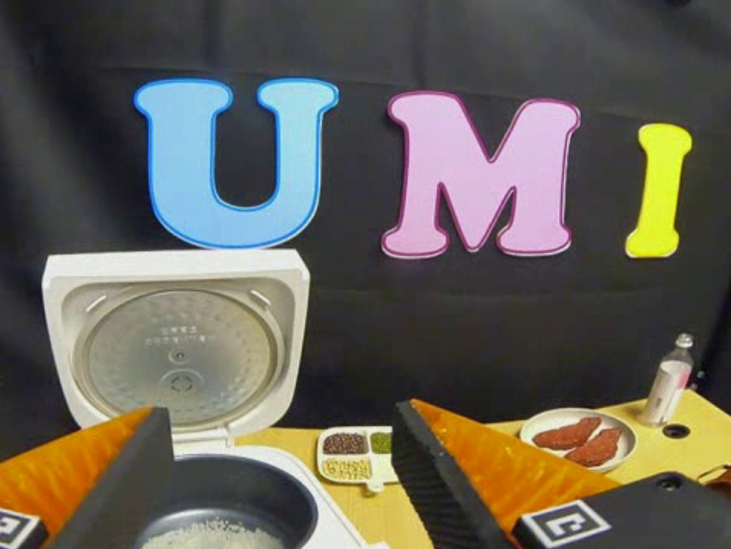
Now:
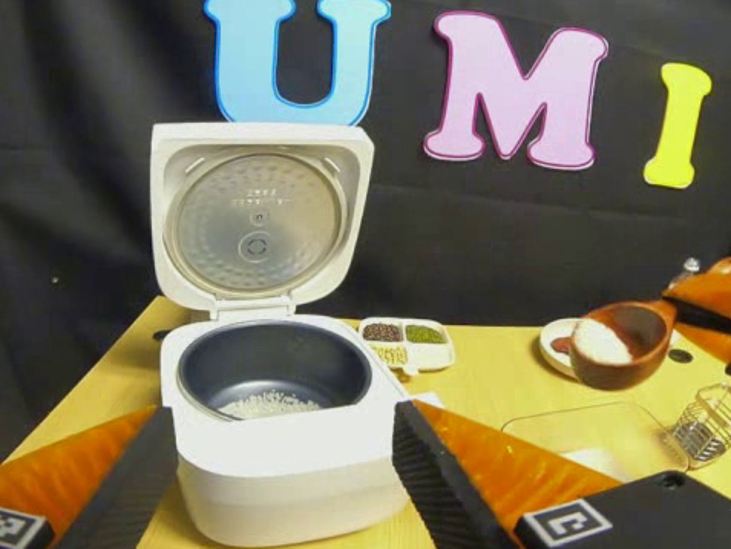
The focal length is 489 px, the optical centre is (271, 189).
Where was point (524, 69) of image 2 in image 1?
[490, 151]
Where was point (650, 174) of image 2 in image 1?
[632, 247]
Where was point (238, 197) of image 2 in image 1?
[152, 335]
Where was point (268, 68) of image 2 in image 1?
[206, 168]
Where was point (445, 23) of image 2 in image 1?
[399, 106]
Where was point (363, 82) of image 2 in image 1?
[311, 179]
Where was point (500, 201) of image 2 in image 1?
[470, 297]
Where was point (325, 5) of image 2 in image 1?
[266, 93]
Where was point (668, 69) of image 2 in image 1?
[646, 131]
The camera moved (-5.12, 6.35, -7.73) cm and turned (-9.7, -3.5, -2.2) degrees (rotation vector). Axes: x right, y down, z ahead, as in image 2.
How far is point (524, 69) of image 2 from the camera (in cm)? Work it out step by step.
Same point in image 1: (490, 151)
Lens distortion: too large to triangulate
Estimated depth ≈ 78.8 cm
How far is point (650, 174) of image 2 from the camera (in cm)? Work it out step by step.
Same point in image 1: (632, 247)
Lens distortion: too large to triangulate
Estimated depth ≈ 77.5 cm
